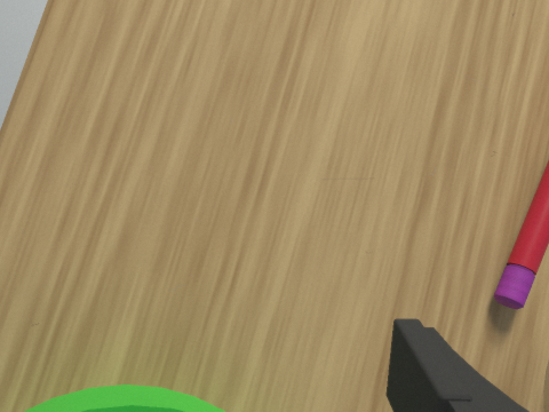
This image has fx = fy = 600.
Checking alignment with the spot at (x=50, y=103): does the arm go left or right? left
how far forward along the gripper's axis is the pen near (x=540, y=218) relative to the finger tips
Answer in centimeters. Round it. 6 cm
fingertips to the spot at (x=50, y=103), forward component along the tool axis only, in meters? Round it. 0.05 m
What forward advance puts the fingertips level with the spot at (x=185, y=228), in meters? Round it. 0.04 m
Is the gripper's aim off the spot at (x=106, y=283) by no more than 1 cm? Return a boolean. false
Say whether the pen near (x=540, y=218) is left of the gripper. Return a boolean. false
